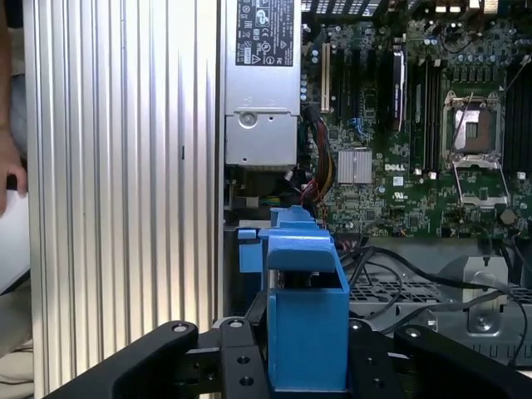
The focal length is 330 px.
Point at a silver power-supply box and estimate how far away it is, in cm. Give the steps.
Pixel: (263, 56)
Endpoints: (225, 83), (299, 83)
Size in pixels = 299 - 225 = 74 px
Physical size ≈ 6.4 cm
Distance = focal length * physical size / size in pixels = 330 * 6.4 / 74 = 28.5 cm
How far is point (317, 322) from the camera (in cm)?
9.7
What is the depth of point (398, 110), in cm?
36.1
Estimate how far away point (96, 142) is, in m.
0.45
